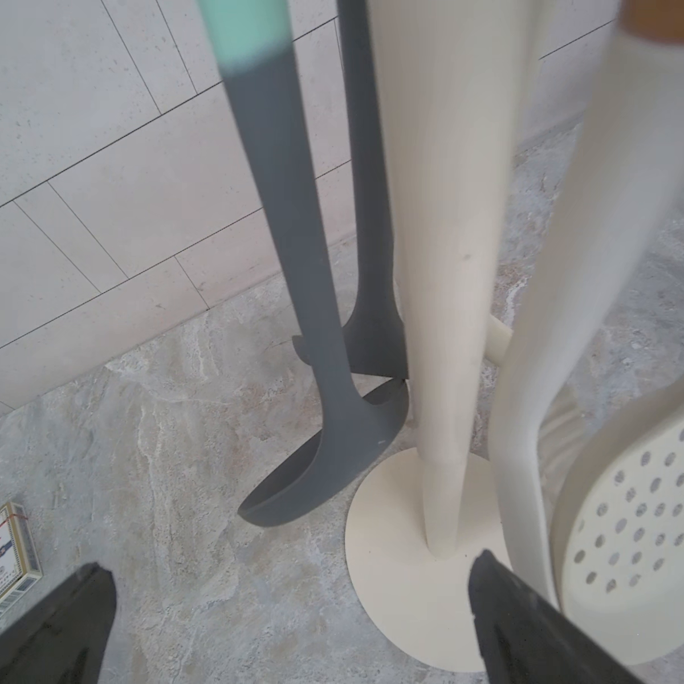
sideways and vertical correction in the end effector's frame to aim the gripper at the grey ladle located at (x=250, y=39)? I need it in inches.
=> left by 0.3 inches, then up by 4.0 inches
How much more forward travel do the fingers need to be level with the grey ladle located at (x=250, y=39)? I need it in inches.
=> around 0.4 inches
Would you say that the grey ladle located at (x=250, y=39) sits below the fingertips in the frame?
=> no
